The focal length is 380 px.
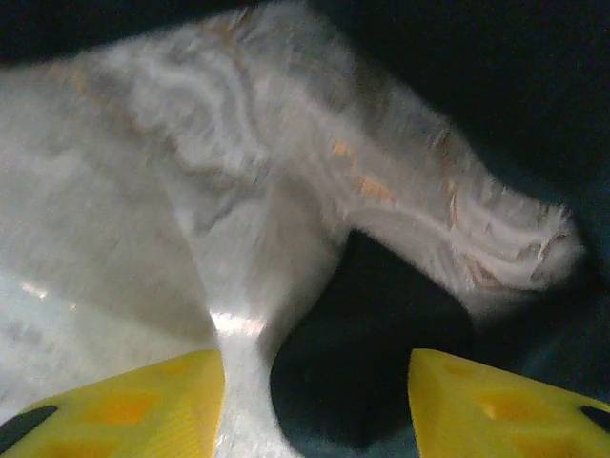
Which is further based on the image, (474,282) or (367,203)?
(474,282)

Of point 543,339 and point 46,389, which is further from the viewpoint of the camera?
point 543,339

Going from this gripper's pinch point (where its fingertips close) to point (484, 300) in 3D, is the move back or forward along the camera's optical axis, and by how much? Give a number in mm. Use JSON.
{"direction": "forward", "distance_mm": 29}

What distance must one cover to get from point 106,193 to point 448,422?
0.079 meters

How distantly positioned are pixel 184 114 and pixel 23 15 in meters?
0.028

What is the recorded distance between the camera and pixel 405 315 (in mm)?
108

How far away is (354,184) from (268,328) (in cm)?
4.4

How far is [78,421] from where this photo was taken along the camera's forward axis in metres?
0.060

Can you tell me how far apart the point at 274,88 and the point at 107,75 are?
31mm

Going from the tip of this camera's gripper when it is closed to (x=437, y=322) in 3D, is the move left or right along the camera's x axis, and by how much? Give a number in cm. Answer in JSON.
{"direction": "right", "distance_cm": 3.7}

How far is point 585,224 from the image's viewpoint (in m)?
0.121

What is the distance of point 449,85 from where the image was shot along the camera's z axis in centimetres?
8.6

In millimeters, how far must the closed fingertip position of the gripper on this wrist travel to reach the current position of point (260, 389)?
22

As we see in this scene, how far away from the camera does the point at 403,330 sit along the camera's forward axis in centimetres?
10.8

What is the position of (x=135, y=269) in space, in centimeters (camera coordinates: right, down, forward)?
(-3.8, 0.9, 8.2)

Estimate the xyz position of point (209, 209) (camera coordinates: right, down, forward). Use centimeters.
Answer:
(-2.2, -0.4, 8.3)

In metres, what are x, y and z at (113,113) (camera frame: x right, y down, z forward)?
(-0.037, -0.022, 0.070)

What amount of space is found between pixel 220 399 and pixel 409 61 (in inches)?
3.56

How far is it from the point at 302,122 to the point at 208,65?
0.073ft

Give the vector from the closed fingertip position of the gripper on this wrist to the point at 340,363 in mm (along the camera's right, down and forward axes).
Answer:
(7, 2, 11)

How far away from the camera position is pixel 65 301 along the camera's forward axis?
79mm

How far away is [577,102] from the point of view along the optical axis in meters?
0.091

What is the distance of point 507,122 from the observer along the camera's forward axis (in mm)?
92

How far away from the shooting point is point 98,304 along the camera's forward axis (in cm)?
8.2
